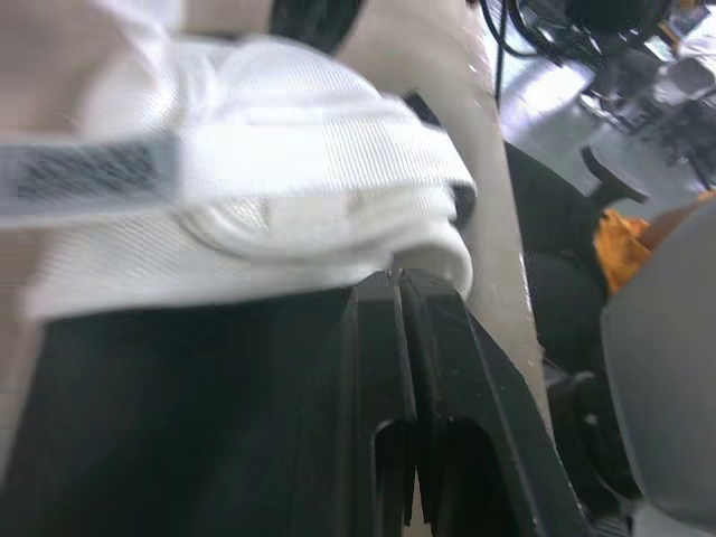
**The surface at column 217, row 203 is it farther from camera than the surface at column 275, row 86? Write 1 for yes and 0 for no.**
0

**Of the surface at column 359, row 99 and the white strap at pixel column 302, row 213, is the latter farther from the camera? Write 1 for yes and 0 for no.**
0

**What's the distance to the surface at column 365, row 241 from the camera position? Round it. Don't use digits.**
Eleven centimetres.

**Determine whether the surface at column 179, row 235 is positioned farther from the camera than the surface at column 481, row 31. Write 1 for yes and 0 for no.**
0

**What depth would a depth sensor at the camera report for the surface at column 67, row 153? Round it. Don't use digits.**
Ten centimetres.

